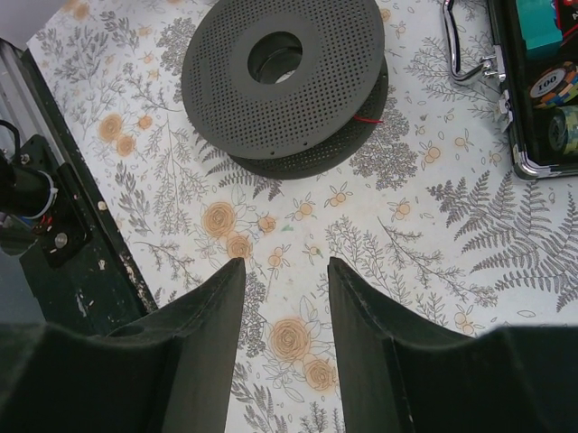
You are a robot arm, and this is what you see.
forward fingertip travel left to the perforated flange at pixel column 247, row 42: 27 cm
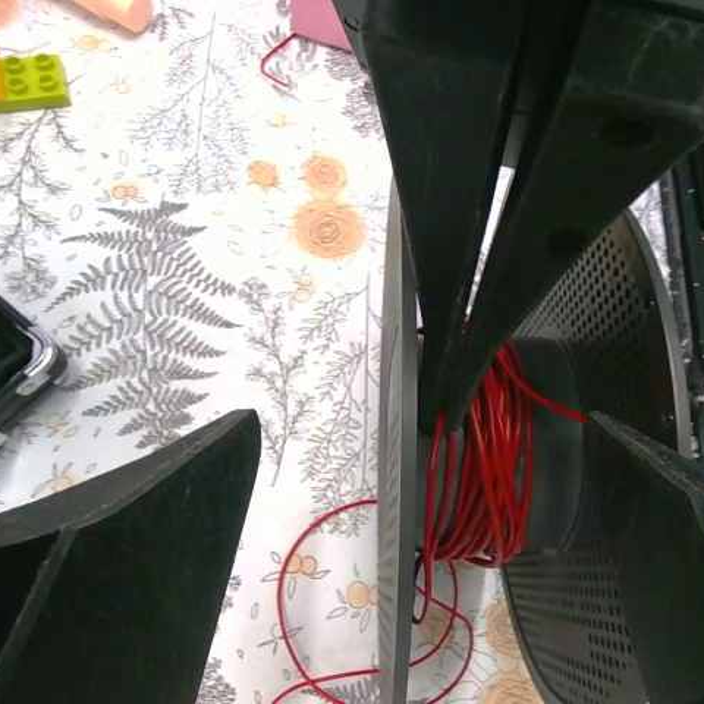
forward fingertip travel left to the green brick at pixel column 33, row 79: 26 cm
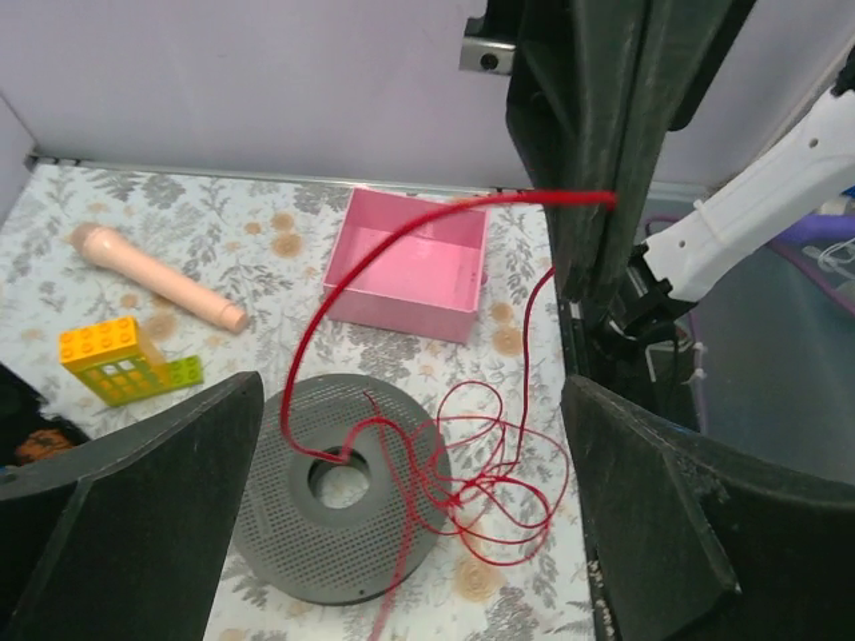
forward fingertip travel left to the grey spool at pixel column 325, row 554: 5 cm
